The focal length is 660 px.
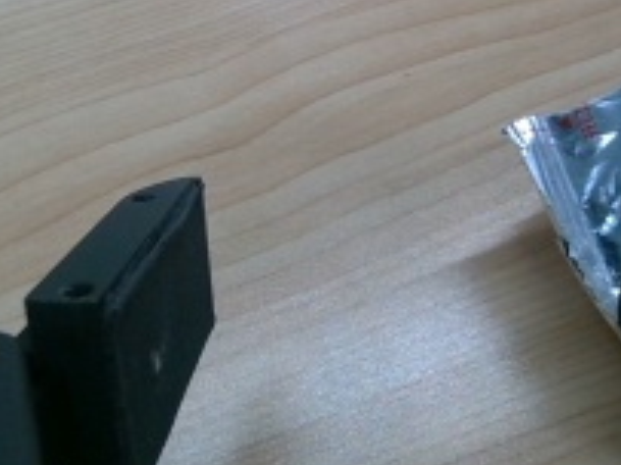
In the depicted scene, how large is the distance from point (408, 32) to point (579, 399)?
10.6cm

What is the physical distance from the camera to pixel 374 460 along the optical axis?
12.2 cm

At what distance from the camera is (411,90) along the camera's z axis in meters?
0.168

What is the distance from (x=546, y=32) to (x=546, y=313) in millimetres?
84

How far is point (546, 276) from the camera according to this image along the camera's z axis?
13.8 cm

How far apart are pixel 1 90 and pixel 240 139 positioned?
0.065 metres

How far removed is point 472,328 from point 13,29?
148 millimetres

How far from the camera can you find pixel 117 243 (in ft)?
0.288

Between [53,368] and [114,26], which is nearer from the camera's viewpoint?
[53,368]

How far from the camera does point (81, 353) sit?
75 millimetres

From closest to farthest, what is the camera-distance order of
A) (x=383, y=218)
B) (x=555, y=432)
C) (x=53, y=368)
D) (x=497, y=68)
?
(x=53, y=368), (x=555, y=432), (x=383, y=218), (x=497, y=68)

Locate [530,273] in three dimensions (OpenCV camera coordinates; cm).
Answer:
(4.8, 0.9, 13.9)

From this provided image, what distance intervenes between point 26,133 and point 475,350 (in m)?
0.120

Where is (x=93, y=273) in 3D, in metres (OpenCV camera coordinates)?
(-0.025, 0.005, 0.079)

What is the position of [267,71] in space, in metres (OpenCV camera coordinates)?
(-0.011, -0.042, 0.174)

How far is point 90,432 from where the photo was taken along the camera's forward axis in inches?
3.10

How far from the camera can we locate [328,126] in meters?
0.163

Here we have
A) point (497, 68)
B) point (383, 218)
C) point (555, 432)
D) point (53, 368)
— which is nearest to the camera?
point (53, 368)

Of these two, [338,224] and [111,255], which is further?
[338,224]

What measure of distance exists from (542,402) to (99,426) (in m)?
0.084

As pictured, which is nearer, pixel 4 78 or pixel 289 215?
pixel 289 215

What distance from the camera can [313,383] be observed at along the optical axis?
0.130 metres

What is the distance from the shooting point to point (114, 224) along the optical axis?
93mm
